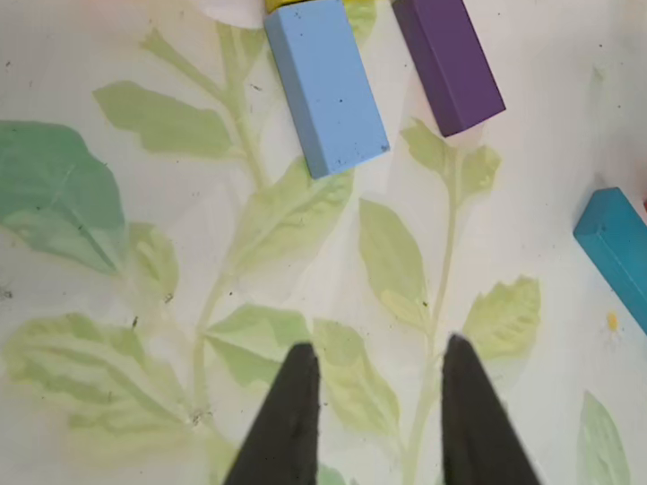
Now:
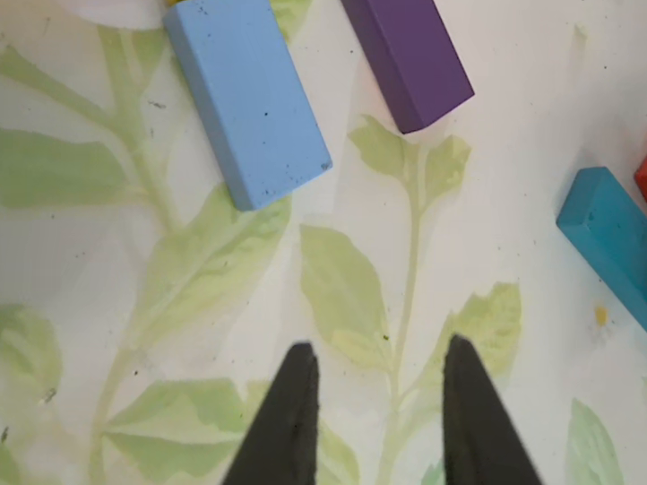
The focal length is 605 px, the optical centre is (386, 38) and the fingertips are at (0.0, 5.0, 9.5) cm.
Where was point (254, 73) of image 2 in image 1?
[332, 67]
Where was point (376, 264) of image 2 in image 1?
[419, 242]
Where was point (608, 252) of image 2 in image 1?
[619, 265]
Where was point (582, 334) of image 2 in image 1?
[594, 335]
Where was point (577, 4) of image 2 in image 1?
[596, 49]
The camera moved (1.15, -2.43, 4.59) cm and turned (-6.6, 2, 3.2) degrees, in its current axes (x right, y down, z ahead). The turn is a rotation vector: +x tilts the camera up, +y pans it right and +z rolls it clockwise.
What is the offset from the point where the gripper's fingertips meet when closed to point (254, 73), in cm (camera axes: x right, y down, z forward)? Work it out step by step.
In image 1: (332, 67)
Lens distortion: small
With the camera's turn undone = (332, 67) rotated by (6.6, -2, -3.2) degrees = (310, 1)
Disparity in y = 1 - 73 = -72 px
Pixels from centre = 1 - 38 = -37 px
Depth = (focal length × move down - pixels from centre × move ahead) / disparity = (605 × (-2.43) - (-37) × 4.59) / (-72) = (-1470.15 - (-169.83)) / (-72) = -1300.32 / (-72) = 18.1 cm
Right of the camera = (x - centre x) × depth / focal length = (254 - 386) × 18.1 / 605 = -3.9 cm
Down from the camera = (y - centre y) × depth / focal length = (73 - 38) × 18.1 / 605 = 1.0 cm
From the fingertips = (right, down, depth) - fingertips = (-3.9, 1.0, 18.1) - (0.0, 5.0, 9.5) = (-3.9, -4.0, 8.6) cm
Would the fingertips close on that exact spot? no
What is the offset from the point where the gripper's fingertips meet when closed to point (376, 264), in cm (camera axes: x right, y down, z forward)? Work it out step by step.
In image 1: (419, 242)
Lens distortion: small
With the camera's turn undone = (419, 242) rotated by (6.6, -2, -3.2) degrees = (406, 165)
Disparity in y = 165 - 264 = -99 px
Pixels from centre = 165 - 38 = 127 px
Depth = (focal length × move down - pixels from centre × move ahead) / disparity = (605 × (-2.43) - 127 × 4.59) / (-99) = (-1470.15 - 582.93) / (-99) = -2053.08 / (-99) = 20.7 cm
Right of the camera ≈ -0.3 cm
Down from the camera ≈ 7.2 cm
From the fingertips = (right, down, depth) - fingertips = (-0.3, 7.2, 20.7) - (0.0, 5.0, 9.5) = (-0.3, 2.2, 11.2) cm
Would the fingertips close on that exact spot? no
